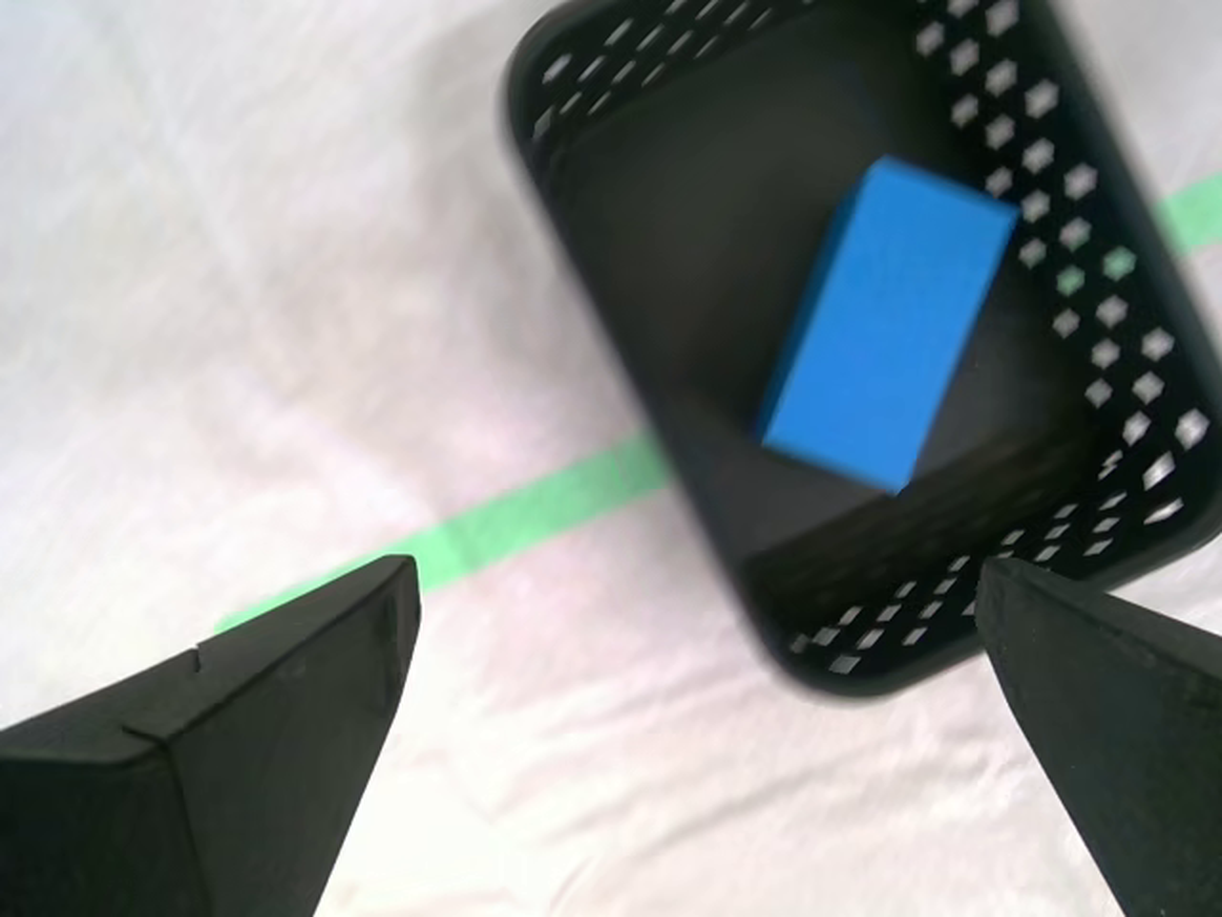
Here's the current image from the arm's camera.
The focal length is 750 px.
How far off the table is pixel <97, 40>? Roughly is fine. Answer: 0 mm
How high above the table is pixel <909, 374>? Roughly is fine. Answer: 43 mm
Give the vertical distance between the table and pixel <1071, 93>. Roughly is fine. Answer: 53 mm
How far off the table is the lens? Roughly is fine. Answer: 248 mm
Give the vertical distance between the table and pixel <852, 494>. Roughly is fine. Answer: 0 mm
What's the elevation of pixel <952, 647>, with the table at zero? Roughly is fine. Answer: 54 mm
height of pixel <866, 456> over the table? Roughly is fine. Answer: 43 mm
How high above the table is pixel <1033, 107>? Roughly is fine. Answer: 39 mm
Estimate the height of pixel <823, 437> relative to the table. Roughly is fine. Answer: 43 mm
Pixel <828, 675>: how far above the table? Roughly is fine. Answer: 52 mm
